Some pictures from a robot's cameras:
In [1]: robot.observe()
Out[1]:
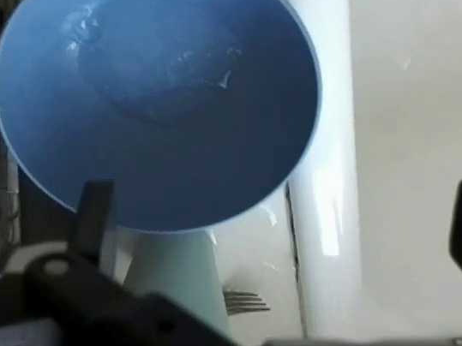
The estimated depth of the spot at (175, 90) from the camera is 15.3 inches.
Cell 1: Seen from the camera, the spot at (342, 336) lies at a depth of 19.8 inches.
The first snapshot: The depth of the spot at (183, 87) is 15.3 inches.
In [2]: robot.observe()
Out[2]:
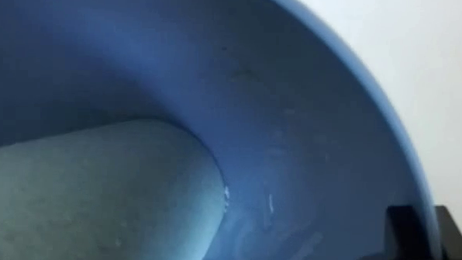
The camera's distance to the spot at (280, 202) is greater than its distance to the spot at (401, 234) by 2.6 inches.
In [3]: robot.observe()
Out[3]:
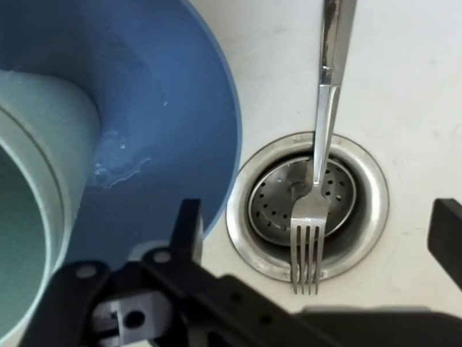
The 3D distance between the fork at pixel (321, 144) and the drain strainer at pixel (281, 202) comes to 2.1 inches.
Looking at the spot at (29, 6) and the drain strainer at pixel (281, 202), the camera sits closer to the spot at (29, 6).
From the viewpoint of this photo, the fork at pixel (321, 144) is 11.1 inches away.
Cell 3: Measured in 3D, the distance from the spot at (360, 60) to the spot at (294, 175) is 3.5 inches.
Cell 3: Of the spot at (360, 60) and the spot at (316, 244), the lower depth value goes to the spot at (360, 60).
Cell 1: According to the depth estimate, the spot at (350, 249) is 17.8 inches from the camera.
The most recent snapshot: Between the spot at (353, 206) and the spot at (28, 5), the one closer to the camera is the spot at (28, 5).
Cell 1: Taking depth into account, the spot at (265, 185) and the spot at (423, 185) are 13.9 inches apart.
